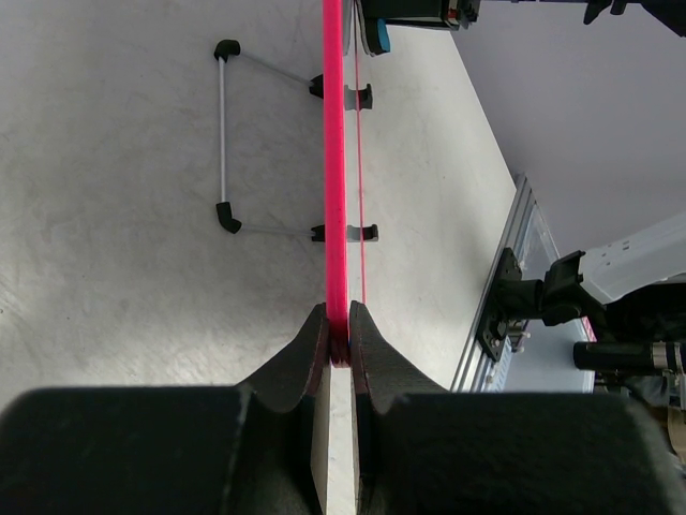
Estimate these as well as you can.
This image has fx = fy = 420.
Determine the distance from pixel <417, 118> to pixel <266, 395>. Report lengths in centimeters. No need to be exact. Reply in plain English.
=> The actual distance between pixel <417, 118> and pixel <266, 395> is close to 54 cm.
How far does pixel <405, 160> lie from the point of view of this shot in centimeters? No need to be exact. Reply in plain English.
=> The range from the camera to pixel <405, 160> is 52 cm.
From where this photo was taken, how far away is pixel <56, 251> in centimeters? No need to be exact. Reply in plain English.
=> Pixel <56, 251> is at a depth of 24 cm.
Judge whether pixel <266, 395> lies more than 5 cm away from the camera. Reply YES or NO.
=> YES
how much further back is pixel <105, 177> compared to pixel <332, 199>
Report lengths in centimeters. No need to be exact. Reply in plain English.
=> Seen from the camera, pixel <105, 177> lies further off than pixel <332, 199> by about 13 cm.
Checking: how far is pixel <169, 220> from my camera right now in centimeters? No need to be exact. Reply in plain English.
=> Pixel <169, 220> sits 29 cm from the camera.
